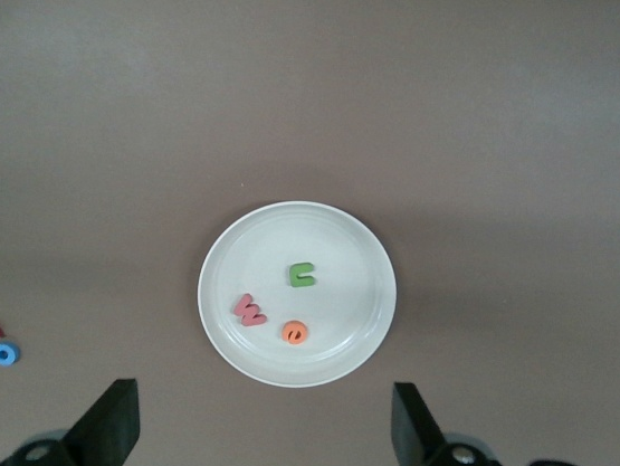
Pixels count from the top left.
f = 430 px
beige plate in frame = Yes
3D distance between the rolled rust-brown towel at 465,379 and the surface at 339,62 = Not visible
